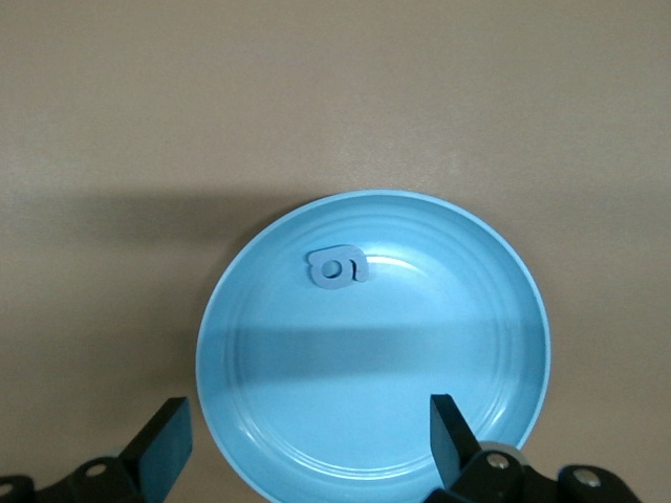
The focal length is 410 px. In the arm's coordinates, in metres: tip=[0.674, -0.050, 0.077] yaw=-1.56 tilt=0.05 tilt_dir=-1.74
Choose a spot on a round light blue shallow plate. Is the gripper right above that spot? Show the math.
Round light blue shallow plate: pixel (318, 376)
Where the gripper would land: (311, 339)
Error right in the picture ≈ 0.004 m
Error up in the picture ≈ -0.023 m
Picture right, in the arm's axes = (cos(yaw), sin(yaw)) = (cos(-1.56), sin(-1.56)) = (0.011, -1.000)
Picture up, in the arm's axes = (-sin(yaw), cos(yaw)) = (1.000, 0.011)
Move = error right × picture right + error up × picture up = 0.004 × (0.011, -1.000) + (-0.023) × (1.000, 0.011) = (-0.023, -0.004) m
Goal = tip + move = (0.674, -0.050) + (-0.023, -0.004) = (0.651, -0.054) m
Length of the move = √((-0.023)² + (-0.004)²) = 0.023 m
Lined up (within 0.02 m)? 0.023 ≥ 0.02, so no
